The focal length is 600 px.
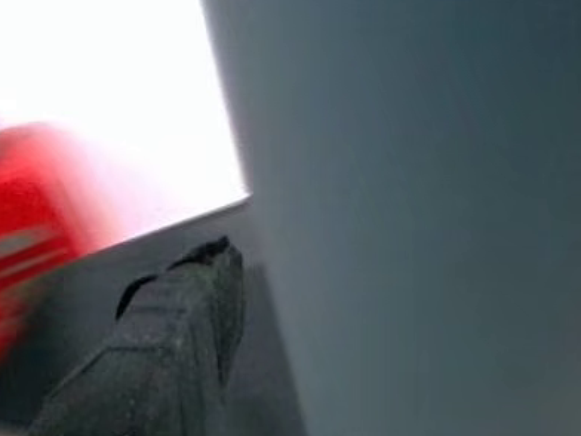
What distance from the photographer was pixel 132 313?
0.081 metres

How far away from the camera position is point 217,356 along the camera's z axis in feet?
0.287

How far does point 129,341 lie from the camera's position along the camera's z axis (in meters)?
0.076

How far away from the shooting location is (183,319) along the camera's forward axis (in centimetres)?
8.0

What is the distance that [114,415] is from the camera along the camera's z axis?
0.066 meters

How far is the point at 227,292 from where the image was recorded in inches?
3.71

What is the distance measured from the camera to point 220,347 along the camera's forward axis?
89 millimetres
